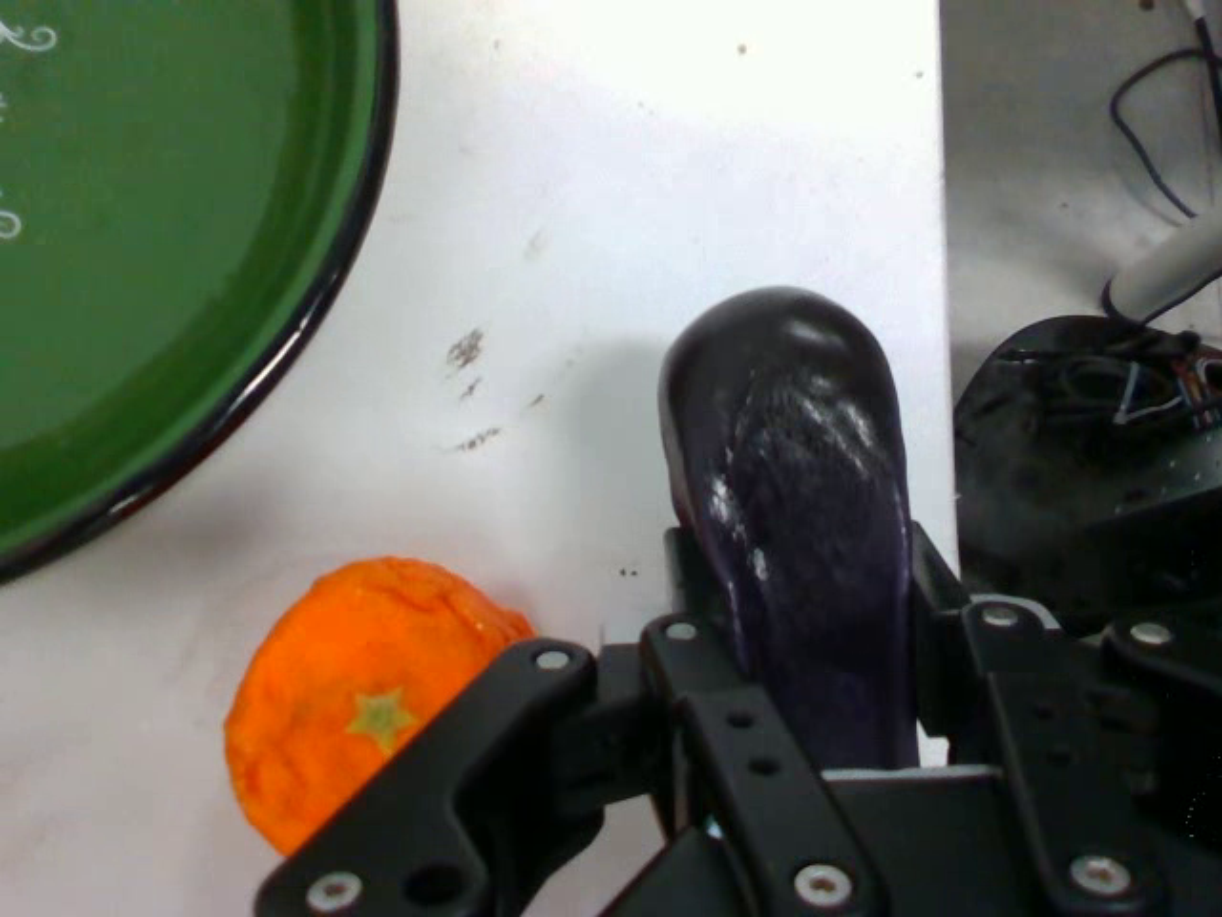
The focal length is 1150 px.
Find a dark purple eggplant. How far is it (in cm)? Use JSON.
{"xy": [783, 440], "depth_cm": 17.8}
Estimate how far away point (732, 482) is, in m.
0.18
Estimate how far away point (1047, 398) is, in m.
0.68
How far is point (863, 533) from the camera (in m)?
0.17
